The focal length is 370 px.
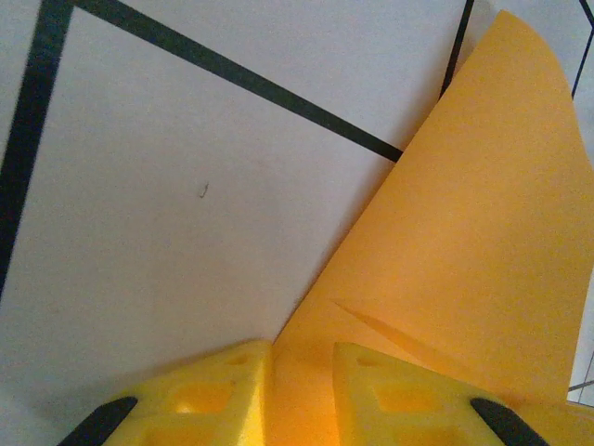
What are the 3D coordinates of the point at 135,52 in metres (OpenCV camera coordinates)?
(-0.028, -0.030, 0.063)

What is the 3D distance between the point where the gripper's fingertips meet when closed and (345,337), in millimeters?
14

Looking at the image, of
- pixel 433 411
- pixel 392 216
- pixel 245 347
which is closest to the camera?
pixel 433 411

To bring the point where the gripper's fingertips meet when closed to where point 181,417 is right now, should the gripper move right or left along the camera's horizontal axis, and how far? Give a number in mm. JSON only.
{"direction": "left", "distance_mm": 20}

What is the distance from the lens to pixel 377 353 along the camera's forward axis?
82 mm

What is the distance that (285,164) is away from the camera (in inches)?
3.40

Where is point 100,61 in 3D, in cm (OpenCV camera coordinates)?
(-3.2, -2.7, 6.1)

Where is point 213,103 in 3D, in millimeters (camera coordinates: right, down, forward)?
(-16, -24, 73)

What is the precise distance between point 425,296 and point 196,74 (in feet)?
0.295

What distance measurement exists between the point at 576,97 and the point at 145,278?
213mm

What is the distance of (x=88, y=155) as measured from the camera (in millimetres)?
62

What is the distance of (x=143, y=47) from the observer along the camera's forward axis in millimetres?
64

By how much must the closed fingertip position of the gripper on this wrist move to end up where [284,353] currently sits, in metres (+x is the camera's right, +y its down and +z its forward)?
(-0.004, -0.001, 0.000)

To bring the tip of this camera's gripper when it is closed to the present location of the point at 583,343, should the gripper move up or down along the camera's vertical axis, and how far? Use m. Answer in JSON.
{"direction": "down", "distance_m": 0.057}

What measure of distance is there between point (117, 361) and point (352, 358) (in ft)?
0.158

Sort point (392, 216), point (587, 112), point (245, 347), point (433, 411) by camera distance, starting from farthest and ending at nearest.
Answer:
point (587, 112)
point (392, 216)
point (245, 347)
point (433, 411)

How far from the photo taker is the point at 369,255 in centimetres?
10.2

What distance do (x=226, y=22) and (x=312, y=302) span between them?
6.9 cm

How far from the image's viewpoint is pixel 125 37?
62 mm

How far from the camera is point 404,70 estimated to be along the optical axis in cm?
10.4

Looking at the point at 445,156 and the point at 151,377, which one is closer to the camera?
the point at 151,377

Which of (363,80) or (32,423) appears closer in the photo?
(32,423)

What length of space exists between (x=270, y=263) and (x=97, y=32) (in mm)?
57

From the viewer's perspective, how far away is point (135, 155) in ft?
0.219

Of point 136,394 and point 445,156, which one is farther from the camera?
point 445,156

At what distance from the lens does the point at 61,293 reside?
64mm

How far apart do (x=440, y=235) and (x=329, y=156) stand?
0.046 m
